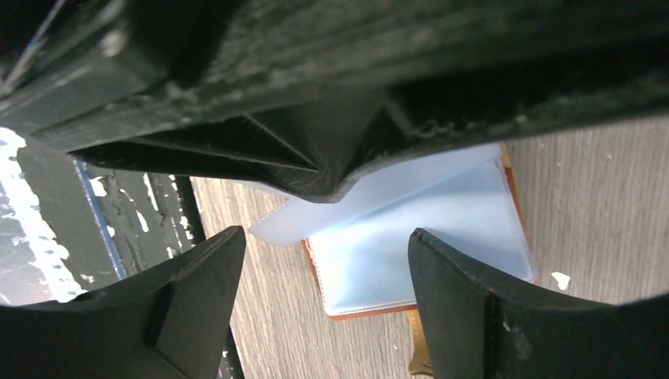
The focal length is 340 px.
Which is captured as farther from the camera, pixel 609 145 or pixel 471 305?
pixel 609 145

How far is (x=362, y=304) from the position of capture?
158mm

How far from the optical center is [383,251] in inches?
6.09

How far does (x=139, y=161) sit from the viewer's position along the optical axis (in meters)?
0.071

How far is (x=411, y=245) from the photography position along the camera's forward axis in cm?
14.2

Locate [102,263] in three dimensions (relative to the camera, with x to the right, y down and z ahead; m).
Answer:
(-0.152, 0.046, 0.225)

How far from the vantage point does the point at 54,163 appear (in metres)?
0.204

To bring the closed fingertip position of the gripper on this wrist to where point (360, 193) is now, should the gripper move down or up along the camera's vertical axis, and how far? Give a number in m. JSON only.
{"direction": "up", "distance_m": 0.018}

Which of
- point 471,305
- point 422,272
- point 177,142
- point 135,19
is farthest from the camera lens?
point 422,272

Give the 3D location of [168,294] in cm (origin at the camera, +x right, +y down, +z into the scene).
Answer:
(-3.8, 2.4, 8.1)

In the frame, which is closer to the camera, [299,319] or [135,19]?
[135,19]

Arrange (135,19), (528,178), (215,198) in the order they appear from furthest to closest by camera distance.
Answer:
(215,198)
(528,178)
(135,19)

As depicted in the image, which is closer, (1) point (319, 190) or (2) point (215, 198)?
(1) point (319, 190)

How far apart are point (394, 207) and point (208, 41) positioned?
0.128m

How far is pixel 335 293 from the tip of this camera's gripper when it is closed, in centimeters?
3.3

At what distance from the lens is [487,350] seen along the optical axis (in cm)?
7.5

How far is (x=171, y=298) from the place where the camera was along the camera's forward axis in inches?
3.22

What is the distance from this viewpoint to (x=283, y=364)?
0.743 feet

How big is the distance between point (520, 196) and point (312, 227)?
0.097 meters

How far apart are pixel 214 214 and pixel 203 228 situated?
0.046 ft

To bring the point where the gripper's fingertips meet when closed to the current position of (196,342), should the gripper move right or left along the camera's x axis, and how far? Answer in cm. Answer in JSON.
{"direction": "left", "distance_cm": 3.5}

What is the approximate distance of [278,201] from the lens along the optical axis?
18.5cm

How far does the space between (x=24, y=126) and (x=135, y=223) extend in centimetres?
17.7

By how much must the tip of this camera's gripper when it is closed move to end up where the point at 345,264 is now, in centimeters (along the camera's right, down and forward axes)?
(1.0, 1.5, 1.1)

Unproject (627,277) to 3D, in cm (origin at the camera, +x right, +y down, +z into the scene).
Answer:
(14.0, 4.0, 15.9)

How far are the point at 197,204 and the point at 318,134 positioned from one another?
0.148m

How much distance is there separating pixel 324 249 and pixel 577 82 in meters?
0.142
